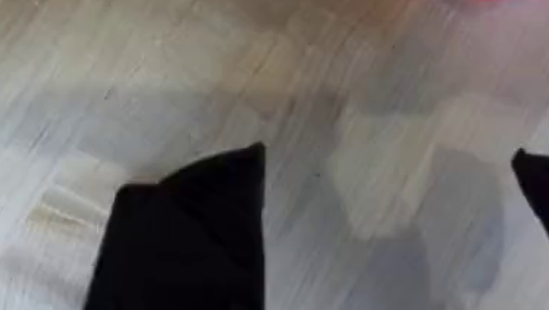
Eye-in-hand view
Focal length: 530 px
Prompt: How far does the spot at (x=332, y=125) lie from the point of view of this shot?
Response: 25.4 centimeters

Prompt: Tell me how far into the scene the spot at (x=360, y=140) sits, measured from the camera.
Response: 25.6 centimeters

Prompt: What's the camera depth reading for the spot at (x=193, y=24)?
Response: 24.4 centimeters

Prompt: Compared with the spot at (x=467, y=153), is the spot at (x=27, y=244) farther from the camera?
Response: No

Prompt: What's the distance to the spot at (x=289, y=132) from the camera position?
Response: 24.9 centimeters

